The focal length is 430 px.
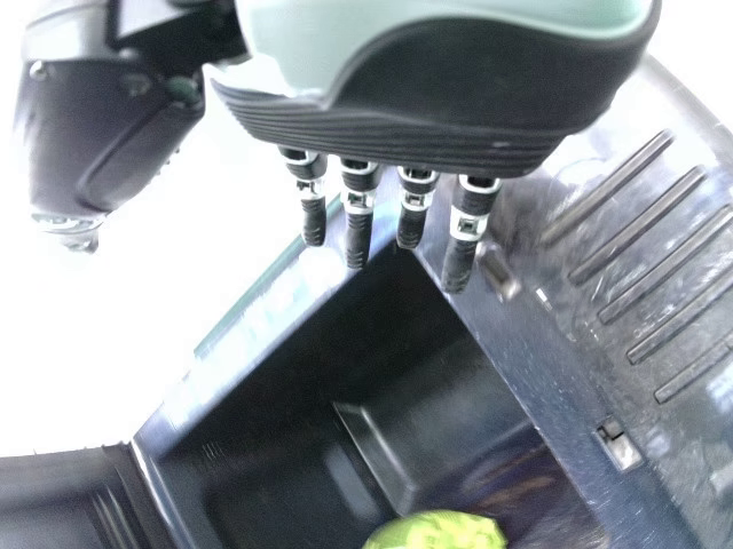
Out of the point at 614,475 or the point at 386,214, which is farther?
the point at 386,214

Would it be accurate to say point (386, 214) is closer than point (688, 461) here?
No

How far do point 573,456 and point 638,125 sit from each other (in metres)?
0.125

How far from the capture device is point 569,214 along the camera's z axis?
0.498 feet

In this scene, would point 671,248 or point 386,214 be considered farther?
point 386,214

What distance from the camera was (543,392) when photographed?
151 mm

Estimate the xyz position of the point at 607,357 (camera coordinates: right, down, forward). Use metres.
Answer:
(0.073, 0.031, 0.137)

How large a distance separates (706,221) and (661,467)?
0.084 m

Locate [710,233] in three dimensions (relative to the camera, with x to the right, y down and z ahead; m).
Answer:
(0.104, -0.012, 0.121)

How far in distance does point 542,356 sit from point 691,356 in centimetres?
5.4

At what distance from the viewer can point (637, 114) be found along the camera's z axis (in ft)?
0.457

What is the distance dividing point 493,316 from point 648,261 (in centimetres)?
6.3

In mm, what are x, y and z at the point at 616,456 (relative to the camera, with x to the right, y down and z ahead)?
(77, 66, 131)

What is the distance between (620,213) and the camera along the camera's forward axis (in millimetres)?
140

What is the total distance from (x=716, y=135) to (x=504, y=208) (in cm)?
8.6

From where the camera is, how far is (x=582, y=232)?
148 mm

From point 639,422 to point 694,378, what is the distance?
24 millimetres

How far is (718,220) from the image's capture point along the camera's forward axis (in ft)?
0.392

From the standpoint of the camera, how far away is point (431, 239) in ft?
0.620

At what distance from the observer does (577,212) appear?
0.150 m

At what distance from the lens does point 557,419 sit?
0.147 metres
